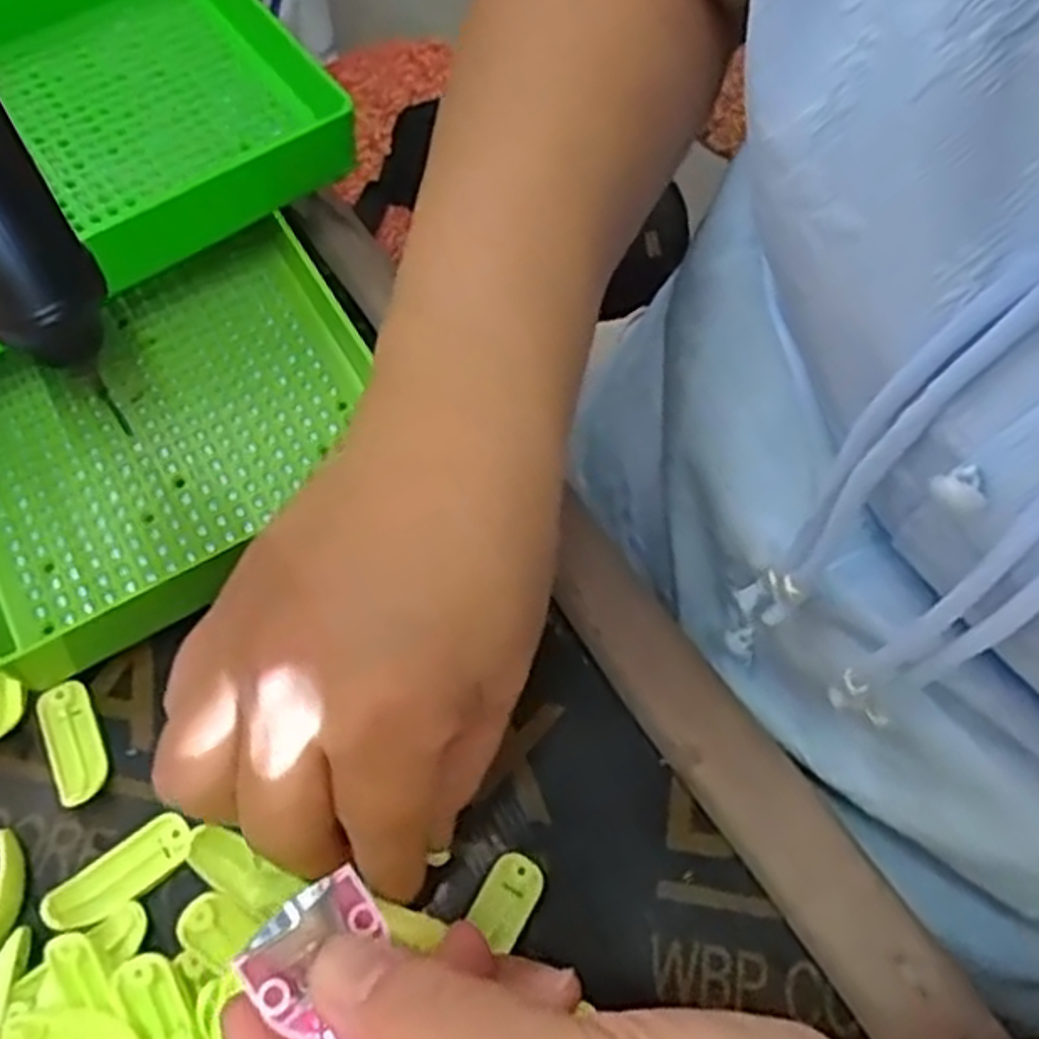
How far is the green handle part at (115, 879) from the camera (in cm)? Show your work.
Opposite edges: (48, 928), (191, 827)
True span ~ 5.1 cm
Apparent span = sqrt((191 - 48)**2 + (928 - 827)**2) = 175 px
Focal length ~ 1000 px
Depth = focal length * true span / apparent span = 1000 * 5.1 / 175 = 29.1 cm
